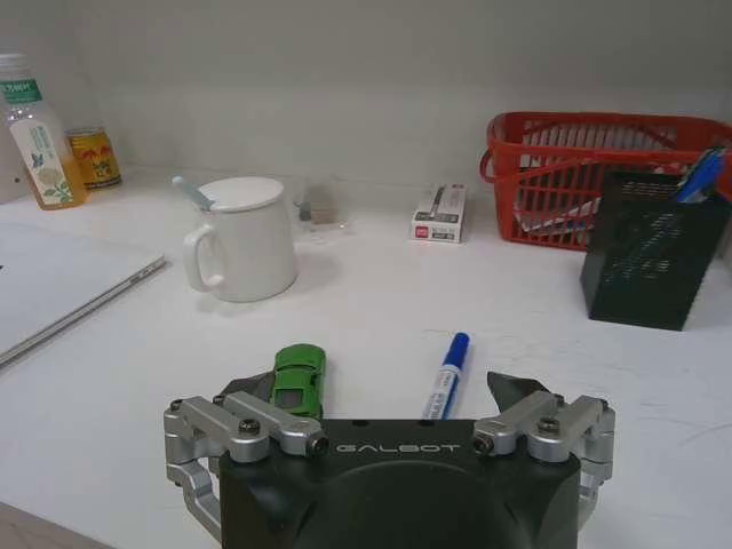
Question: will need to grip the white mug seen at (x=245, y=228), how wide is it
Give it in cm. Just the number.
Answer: 9.9

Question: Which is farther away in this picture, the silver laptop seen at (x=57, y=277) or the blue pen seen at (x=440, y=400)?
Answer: silver laptop

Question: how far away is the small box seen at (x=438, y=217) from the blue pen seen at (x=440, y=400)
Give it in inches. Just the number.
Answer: 11.0

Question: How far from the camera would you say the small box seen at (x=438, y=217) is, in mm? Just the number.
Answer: 523

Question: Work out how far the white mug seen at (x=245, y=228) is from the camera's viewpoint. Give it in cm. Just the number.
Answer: 38.9

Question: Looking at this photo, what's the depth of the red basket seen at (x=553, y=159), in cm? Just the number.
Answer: 43.7

